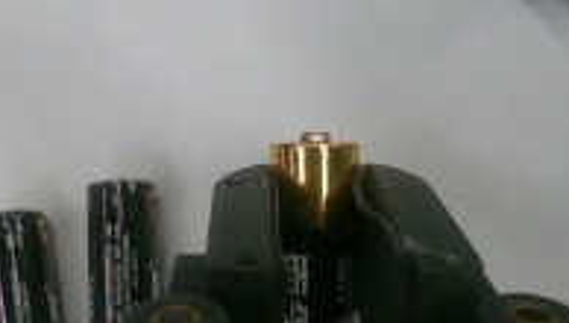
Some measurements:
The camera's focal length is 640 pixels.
Please tell me the depth of the black-and-gold cylindrical battery @ (312, 309) as seen from the camera.
Answer:
approx. 3.8 inches
Distance, the black-and-gold cylindrical battery @ (312, 309) to pixel (227, 104)?
Answer:
approx. 2.2 inches
At what distance from the camera does pixel (98, 77) appear?
Answer:
approx. 5.6 inches
I need the actual distance from pixel (523, 19) to pixel (526, 201), not the on-screen one.
Answer:
approx. 1.4 inches
